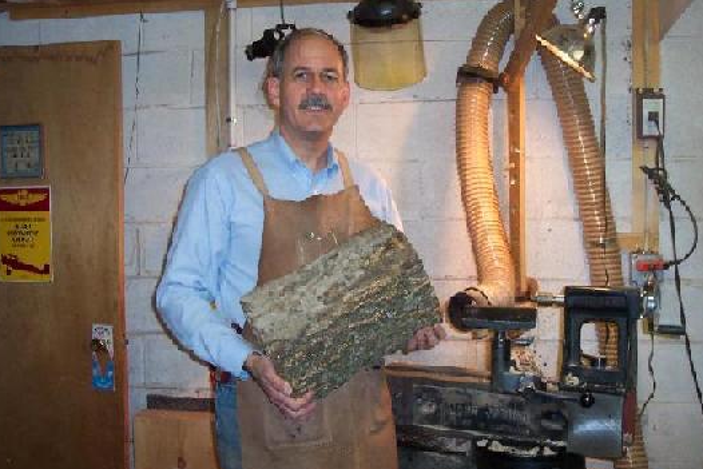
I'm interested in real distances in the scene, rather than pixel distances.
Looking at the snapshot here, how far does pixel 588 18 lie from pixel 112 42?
1.89 m

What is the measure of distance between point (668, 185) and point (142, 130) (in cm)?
214

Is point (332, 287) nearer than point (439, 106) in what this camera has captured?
Yes

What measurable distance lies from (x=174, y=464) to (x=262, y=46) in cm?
166

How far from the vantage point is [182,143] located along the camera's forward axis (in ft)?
9.16

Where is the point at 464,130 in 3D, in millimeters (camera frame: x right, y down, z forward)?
(418, -385, 2427)

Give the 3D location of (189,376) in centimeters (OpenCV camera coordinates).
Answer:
(-69, 60, 281)

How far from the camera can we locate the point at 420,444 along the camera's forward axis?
6.09ft

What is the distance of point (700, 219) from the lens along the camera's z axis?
2490mm

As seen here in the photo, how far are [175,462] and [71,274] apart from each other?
908 millimetres

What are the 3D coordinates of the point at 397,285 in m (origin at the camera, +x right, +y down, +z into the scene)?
(0.11, 0.12, 1.56)

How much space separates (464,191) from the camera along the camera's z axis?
243cm

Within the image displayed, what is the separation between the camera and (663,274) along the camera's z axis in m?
2.51

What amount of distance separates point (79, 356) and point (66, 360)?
6 centimetres

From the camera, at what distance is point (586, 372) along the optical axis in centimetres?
144

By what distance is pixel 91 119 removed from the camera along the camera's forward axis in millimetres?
2791

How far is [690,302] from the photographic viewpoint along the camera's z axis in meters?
2.50

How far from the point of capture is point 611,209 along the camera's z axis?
2492 mm

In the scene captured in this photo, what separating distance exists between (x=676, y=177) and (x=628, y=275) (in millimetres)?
421

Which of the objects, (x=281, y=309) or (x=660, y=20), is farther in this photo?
(x=660, y=20)

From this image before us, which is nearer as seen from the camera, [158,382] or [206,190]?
[206,190]
